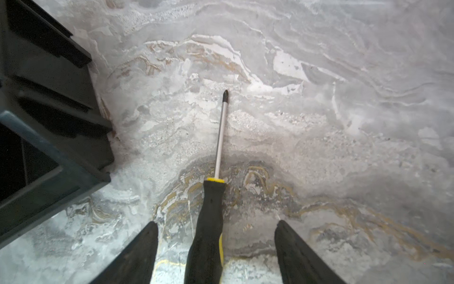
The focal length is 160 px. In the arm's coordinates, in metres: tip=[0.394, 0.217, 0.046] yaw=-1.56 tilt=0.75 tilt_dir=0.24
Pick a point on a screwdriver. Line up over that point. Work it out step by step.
Screwdriver: pixel (205, 255)
Spot straight below the gripper: (219, 223)
Offset right in the image ≈ -0.008 m
Offset up in the image ≈ -0.017 m
Image right, in the arm's axes = (cos(yaw), sin(yaw)) = (cos(-1.56), sin(-1.56)) = (0.011, -1.000)
Image up, in the arm's axes = (-sin(yaw), cos(yaw)) = (1.000, 0.011)
Move = offset right × image right + offset up × image up = -0.008 × (0.011, -1.000) + (-0.017) × (1.000, 0.011) = (-0.017, 0.008) m
Target = tip + move = (0.394, 0.217) + (-0.017, 0.008) = (0.377, 0.225) m
Distance to move = √((-0.017)² + 0.008²) = 0.019 m
Lined up to begin with (within 0.02 m)? 0.019 < 0.02, so yes
